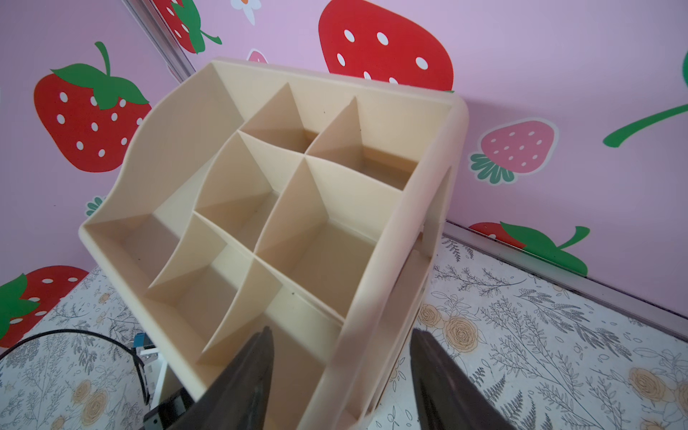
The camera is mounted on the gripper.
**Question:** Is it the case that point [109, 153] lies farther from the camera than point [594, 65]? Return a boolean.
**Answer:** True

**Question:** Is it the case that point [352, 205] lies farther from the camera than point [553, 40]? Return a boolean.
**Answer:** False

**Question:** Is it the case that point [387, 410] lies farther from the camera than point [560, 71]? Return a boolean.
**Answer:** True

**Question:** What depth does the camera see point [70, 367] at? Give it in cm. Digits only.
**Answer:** 39.1

